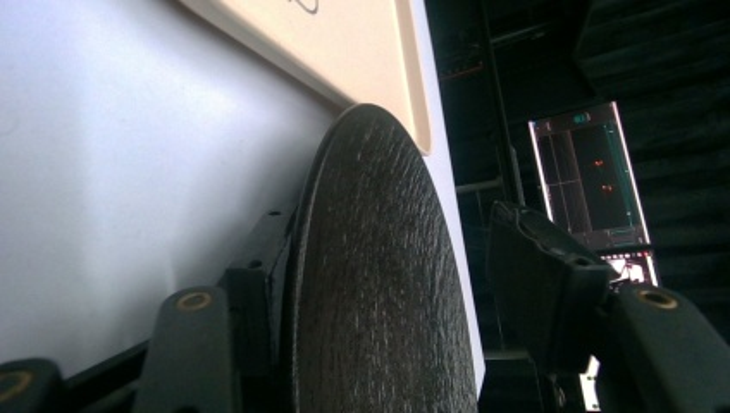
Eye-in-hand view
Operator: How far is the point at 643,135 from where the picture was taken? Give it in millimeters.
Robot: 1753 mm
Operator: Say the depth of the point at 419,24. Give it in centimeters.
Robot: 42.3 cm
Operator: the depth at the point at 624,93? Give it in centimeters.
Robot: 178.1 cm
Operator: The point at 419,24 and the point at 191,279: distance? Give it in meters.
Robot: 0.420 m
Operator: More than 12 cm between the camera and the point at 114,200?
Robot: nope
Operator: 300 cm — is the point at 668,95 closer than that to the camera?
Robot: yep
